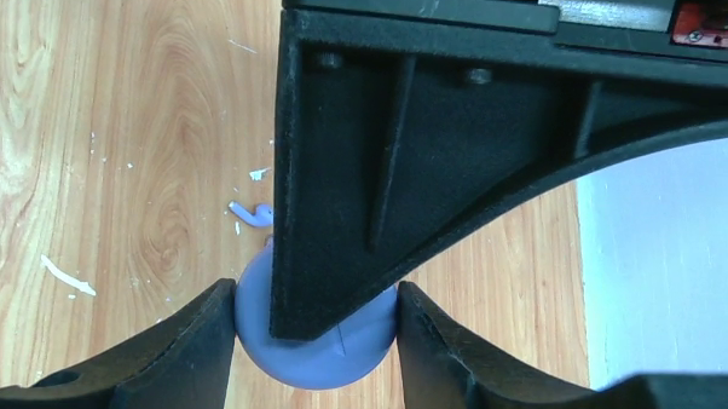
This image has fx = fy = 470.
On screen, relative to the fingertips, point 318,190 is higher.
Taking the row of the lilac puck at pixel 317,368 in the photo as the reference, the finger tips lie above it.
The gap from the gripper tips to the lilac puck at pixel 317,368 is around 0.024 metres.
